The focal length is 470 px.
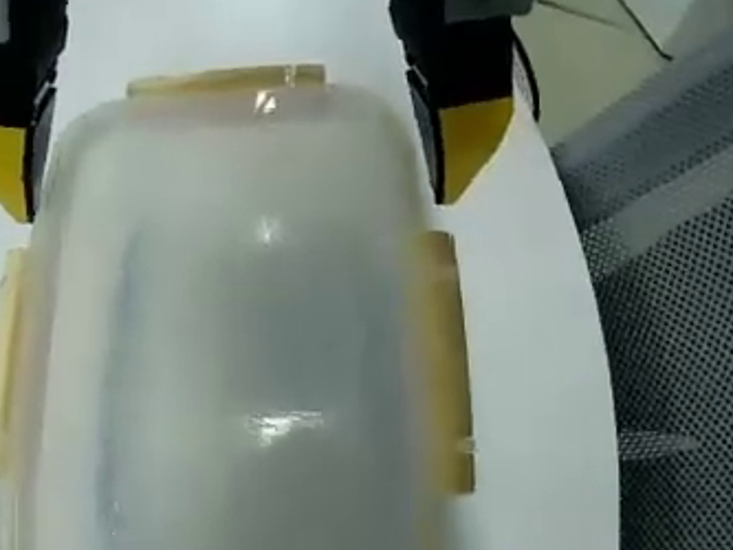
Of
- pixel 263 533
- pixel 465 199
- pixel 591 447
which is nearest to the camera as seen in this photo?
pixel 263 533

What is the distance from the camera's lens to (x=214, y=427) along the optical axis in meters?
0.148

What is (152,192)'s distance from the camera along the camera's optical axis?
18.2 centimetres

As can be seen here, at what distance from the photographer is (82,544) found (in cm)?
12.2

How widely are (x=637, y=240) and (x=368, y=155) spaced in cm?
14.3

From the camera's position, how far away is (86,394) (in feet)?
0.476

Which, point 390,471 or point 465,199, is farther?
point 465,199

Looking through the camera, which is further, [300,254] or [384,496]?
[300,254]

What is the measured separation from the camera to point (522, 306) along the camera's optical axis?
0.638 ft

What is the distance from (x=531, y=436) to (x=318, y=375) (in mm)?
90

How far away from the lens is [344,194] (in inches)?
7.60

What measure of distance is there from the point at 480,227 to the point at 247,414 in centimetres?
12.9

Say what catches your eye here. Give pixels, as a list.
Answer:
- clear container (232,377)

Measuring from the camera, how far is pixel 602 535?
0.522 ft

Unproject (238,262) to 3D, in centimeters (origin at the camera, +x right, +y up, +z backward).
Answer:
(-4.8, 0.5, -17.4)

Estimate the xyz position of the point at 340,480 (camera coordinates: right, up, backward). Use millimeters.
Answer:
(-7, -69, -146)

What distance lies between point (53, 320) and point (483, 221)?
0.189 meters

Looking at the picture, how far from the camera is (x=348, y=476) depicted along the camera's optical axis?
0.484ft
